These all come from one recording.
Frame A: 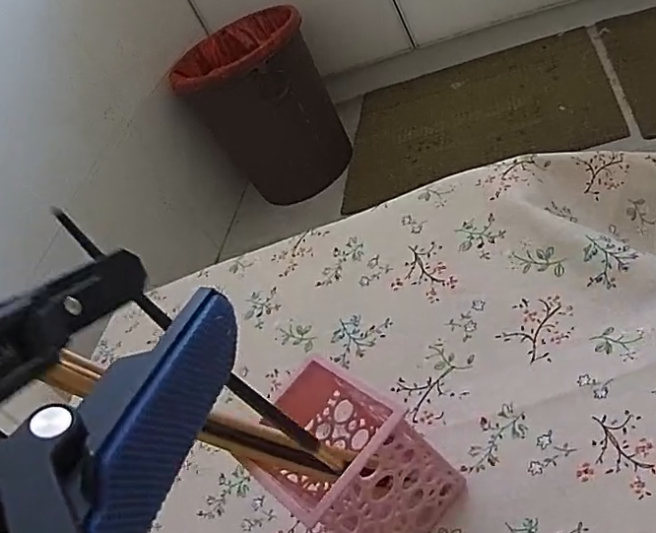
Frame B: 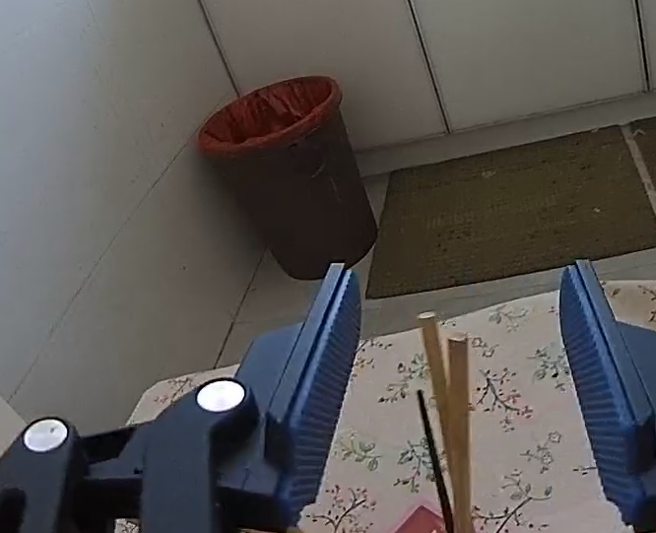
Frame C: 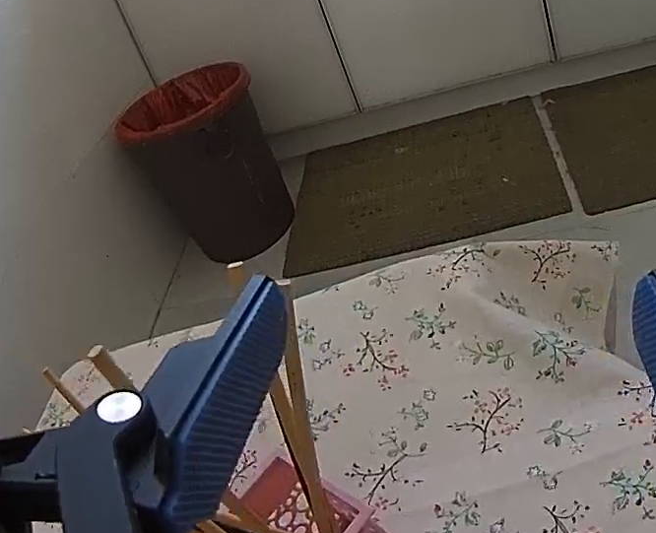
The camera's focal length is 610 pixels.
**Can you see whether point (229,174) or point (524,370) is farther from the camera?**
Comparing point (524,370) and point (229,174), the more distant object is point (229,174).

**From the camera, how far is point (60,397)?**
The depth of point (60,397) is 0.613 m.

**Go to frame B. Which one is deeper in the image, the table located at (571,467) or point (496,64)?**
Comparing the table located at (571,467) and point (496,64), the more distant object is point (496,64).

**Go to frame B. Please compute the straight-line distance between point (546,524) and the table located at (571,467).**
Going straight from point (546,524) to the table located at (571,467) covers 0.049 m.

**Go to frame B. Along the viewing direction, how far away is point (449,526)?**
Point (449,526) is at a depth of 0.294 m.

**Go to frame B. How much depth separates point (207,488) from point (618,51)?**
Point (618,51) is farther from the camera than point (207,488) by 0.902 m.

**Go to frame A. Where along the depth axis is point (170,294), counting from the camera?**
Seen from the camera, point (170,294) lies at a depth of 0.633 m.

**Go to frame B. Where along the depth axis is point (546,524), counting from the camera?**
Point (546,524) lies at roughly 0.373 m from the camera.

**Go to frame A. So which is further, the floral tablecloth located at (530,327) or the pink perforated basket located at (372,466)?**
Of the floral tablecloth located at (530,327) and the pink perforated basket located at (372,466), the one with the larger depth is the floral tablecloth.

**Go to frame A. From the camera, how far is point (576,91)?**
Measured from the camera, point (576,91) is 0.956 m away.

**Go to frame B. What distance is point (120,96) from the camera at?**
From where the picture was taken, point (120,96) is about 0.884 m away.

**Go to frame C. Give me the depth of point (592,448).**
The camera sees point (592,448) at a depth of 0.367 m.

